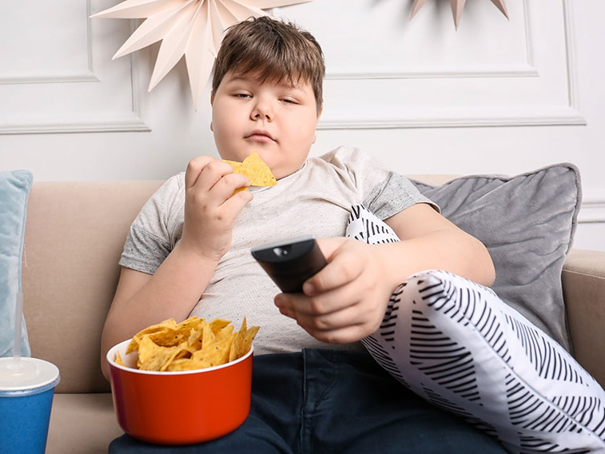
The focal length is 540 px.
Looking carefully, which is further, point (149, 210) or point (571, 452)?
point (149, 210)

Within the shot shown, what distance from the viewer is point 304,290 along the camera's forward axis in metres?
0.53

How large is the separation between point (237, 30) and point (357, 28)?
55 centimetres

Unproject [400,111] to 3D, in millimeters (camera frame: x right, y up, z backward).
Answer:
(272, 323, -1544)

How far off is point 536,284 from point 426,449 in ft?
1.61

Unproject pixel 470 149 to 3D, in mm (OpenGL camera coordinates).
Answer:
(473, 221, -1585)

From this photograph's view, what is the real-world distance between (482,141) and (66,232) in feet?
3.75

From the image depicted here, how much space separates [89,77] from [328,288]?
46.3 inches

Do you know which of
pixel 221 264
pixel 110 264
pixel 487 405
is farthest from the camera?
pixel 110 264

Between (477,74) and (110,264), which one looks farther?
(477,74)

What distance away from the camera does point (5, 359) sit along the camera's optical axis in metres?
0.66

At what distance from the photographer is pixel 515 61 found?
1.60 meters

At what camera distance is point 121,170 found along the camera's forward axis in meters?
1.46

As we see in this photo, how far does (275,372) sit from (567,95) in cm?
130

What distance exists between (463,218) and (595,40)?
3.07 feet

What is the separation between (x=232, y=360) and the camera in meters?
0.62

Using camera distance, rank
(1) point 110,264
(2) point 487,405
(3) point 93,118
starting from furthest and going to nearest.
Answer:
(3) point 93,118 > (1) point 110,264 > (2) point 487,405

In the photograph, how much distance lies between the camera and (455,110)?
61.7 inches

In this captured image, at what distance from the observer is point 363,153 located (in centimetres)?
113

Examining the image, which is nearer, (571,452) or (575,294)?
(571,452)

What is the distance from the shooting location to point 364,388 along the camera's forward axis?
753 millimetres

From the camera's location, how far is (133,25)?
56.3 inches

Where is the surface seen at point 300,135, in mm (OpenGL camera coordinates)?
(-4, 173, -1024)
